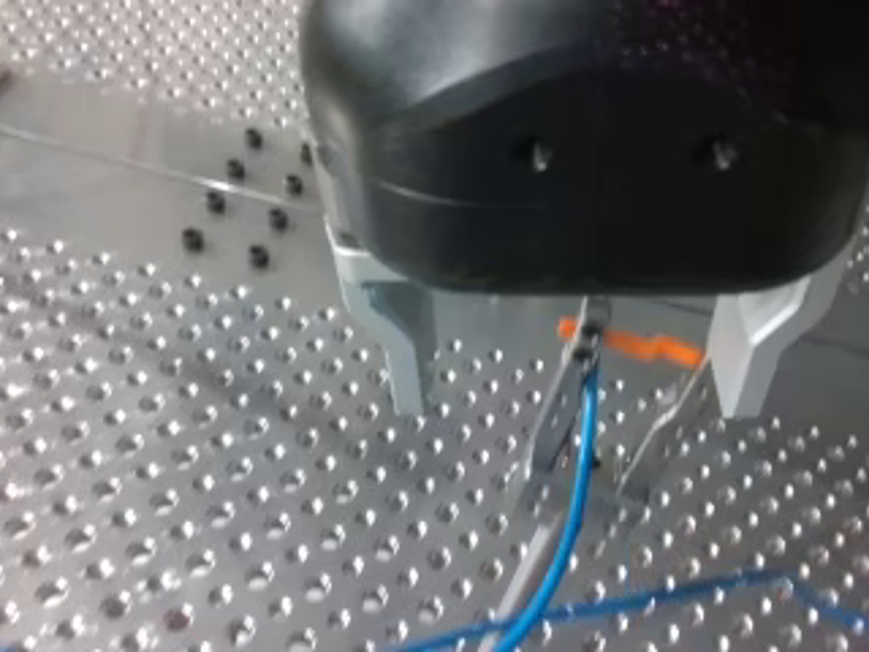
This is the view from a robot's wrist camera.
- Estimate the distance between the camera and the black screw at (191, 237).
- 15.2 inches
